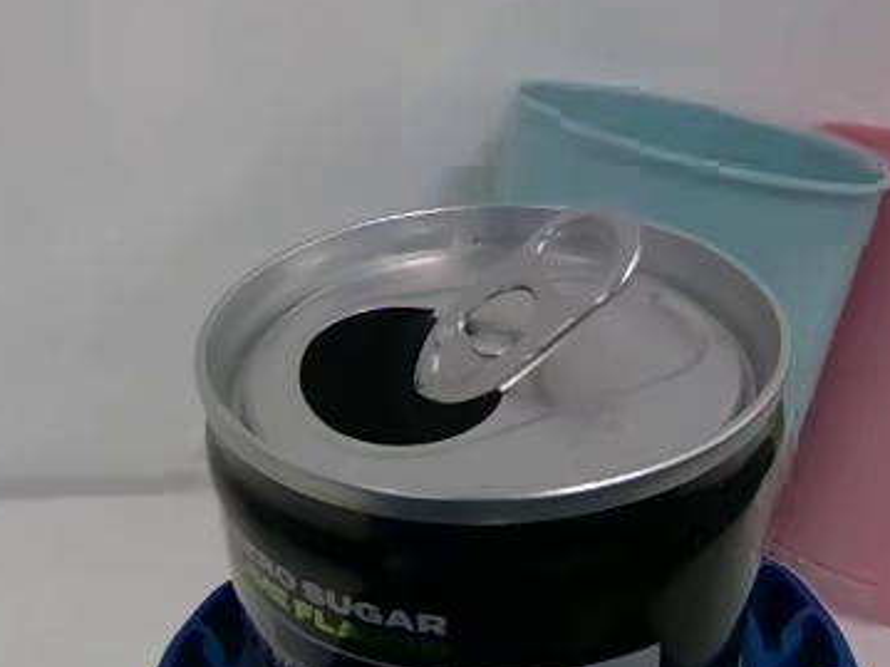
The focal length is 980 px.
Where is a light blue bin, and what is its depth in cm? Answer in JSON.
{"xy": [804, 214], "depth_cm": 35.3}
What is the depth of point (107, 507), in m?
0.46
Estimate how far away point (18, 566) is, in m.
0.41
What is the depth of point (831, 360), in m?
0.46
